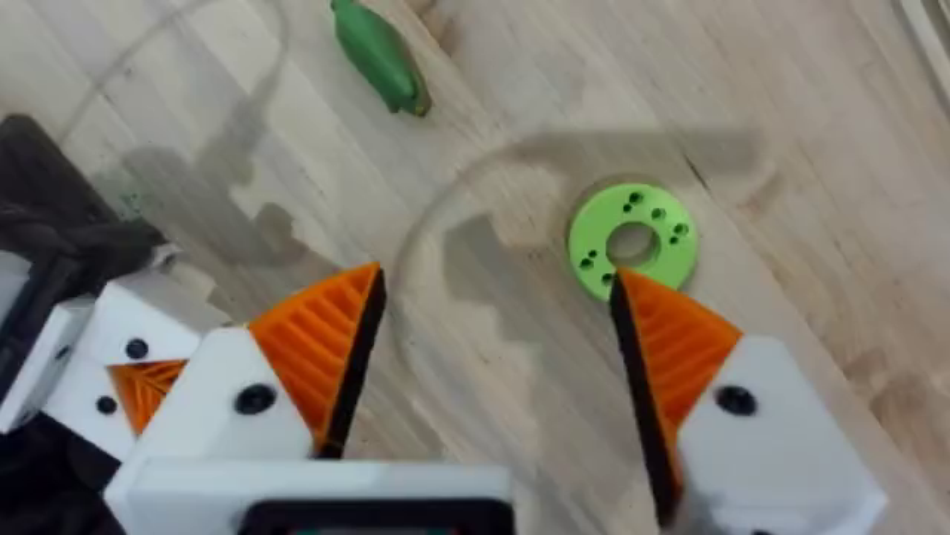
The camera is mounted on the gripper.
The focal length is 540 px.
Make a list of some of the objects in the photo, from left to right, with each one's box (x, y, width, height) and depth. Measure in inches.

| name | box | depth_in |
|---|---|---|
| green toy pepper | [331, 0, 101, 117] | 14.1 |
| green plastic ring | [567, 183, 131, 117] | 14.9 |

